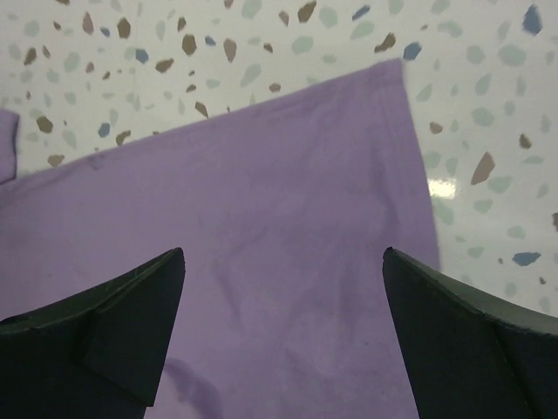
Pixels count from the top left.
1. What's the along-axis gap between the gripper tips and the fabric at column 283, row 195? Measure in millimeters. Roughly is fine.
129 millimetres
